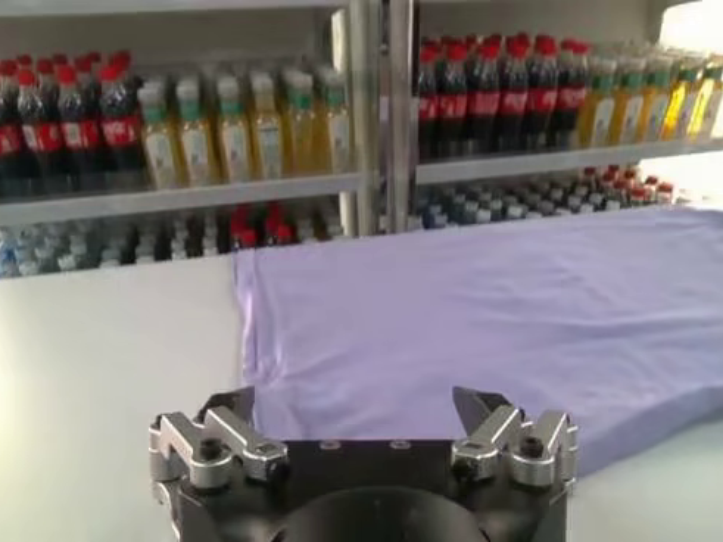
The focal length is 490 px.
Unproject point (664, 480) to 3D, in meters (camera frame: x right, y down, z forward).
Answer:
(0.158, 0.110, 0.260)

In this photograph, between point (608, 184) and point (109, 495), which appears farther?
point (608, 184)

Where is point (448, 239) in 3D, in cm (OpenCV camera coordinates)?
(9.5, -3.5, 54.2)

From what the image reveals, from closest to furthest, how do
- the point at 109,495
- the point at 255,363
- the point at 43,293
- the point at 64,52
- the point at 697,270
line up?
the point at 109,495
the point at 255,363
the point at 43,293
the point at 697,270
the point at 64,52

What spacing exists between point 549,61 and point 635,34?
644 millimetres

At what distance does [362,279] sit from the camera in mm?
456

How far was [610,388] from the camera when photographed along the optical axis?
0.32 meters

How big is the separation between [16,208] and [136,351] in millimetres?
752

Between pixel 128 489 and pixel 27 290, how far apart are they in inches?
11.07

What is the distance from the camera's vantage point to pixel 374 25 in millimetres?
885

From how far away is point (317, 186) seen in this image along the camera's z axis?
1023mm

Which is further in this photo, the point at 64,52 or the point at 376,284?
the point at 64,52

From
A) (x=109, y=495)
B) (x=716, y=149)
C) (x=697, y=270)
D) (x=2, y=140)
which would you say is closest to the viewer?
(x=109, y=495)

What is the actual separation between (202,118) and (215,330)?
2.304ft

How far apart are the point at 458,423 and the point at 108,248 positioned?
102.7 cm

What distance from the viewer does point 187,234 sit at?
113.4cm

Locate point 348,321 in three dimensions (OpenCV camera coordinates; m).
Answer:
(-0.011, 0.041, 0.393)

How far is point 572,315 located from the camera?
1.335 feet

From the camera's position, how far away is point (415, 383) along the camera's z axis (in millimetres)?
324

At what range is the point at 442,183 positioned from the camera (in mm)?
1377

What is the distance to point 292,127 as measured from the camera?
1002mm

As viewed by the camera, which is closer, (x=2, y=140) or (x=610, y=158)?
(x=2, y=140)

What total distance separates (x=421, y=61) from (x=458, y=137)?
18.6 cm
